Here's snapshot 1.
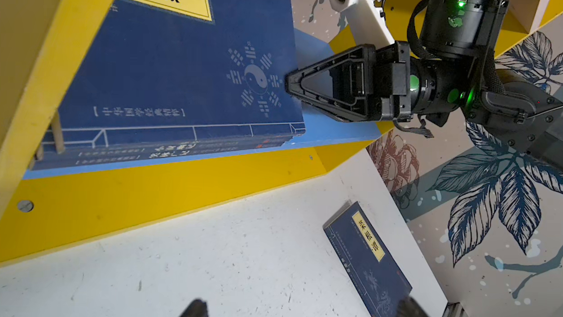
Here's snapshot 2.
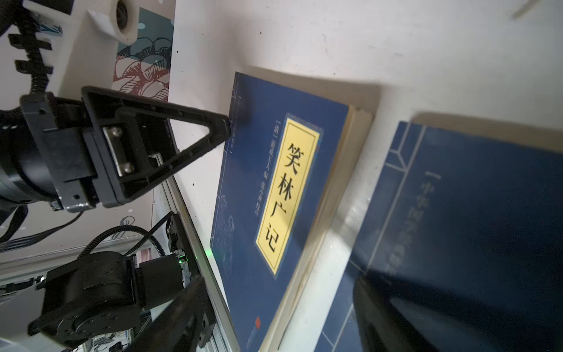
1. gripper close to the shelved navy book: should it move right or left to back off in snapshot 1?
Right.
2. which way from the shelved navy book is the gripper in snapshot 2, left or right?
Left.
